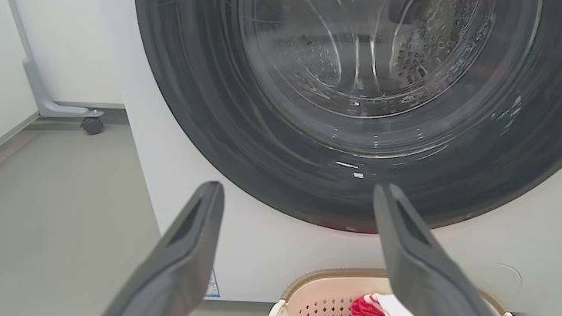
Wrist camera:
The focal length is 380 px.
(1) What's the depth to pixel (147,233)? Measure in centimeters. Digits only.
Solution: 78.7
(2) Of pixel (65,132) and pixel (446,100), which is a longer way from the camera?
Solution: pixel (65,132)
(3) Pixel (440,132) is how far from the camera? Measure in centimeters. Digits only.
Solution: 42.1
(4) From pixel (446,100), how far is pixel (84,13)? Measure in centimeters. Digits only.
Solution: 91.5
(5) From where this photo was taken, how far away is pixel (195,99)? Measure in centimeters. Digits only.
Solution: 39.6
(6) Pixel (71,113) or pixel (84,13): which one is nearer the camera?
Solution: pixel (84,13)
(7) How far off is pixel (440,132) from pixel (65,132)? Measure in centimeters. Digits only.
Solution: 111.2
